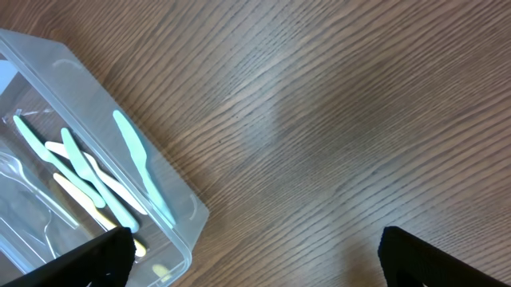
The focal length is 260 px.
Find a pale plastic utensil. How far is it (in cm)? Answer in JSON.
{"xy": [56, 147], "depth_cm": 35.9}
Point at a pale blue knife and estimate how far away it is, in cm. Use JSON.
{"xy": [136, 147], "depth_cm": 33.3}
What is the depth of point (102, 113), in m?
0.297
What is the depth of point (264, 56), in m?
0.290
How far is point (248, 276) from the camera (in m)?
0.367
